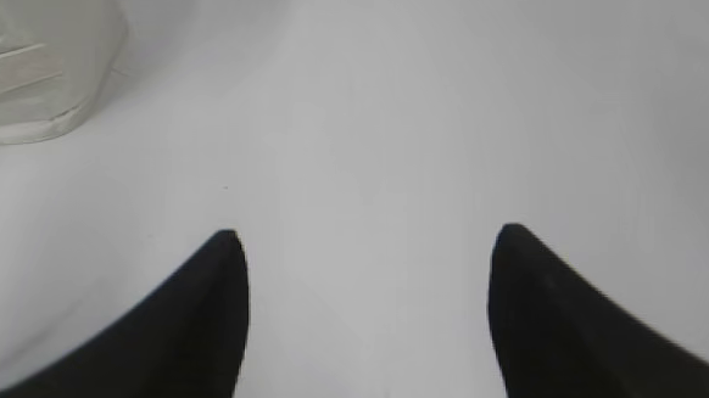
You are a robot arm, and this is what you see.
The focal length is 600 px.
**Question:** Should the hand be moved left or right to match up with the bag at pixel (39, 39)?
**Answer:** Left for the bag at pixel (39, 39).

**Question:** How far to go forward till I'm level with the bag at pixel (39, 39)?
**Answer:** Approx. 0.258 meters.

